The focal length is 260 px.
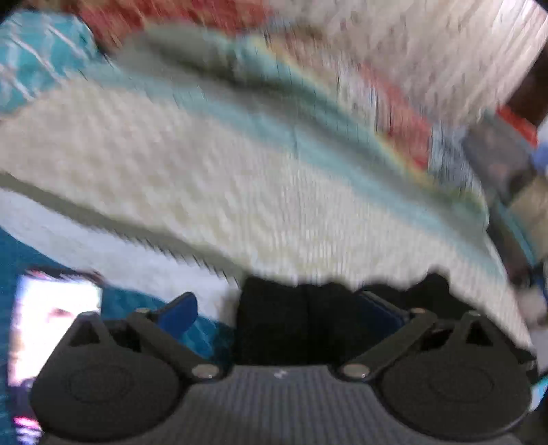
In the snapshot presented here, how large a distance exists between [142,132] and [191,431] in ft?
1.08

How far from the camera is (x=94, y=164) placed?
20.7cm

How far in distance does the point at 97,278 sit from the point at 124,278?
0.81 inches

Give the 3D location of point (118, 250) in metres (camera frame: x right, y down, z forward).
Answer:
(-0.124, 0.013, 0.166)

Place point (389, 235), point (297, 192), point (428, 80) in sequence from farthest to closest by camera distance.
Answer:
1. point (428, 80)
2. point (389, 235)
3. point (297, 192)

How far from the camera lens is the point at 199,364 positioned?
64 millimetres

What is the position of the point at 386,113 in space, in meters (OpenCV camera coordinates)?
(0.295, -0.336, 0.606)

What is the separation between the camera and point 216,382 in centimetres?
5.7

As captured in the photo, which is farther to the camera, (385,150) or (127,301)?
(385,150)

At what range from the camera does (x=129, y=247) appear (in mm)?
172

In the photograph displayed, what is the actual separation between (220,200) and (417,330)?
0.22 meters

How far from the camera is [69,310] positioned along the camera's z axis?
11.7cm

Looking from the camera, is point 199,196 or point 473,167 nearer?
point 199,196

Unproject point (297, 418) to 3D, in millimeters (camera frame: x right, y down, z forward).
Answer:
(4, 41, 45)

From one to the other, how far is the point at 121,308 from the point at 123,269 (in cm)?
3.0

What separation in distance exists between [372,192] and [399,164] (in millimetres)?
229

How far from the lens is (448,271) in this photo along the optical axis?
0.43m

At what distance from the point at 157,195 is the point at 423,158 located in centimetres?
77.9

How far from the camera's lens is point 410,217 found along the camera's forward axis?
49.7 cm

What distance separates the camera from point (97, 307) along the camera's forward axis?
0.13 metres

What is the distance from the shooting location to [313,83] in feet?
1.70

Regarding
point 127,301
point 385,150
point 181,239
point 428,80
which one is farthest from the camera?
point 428,80
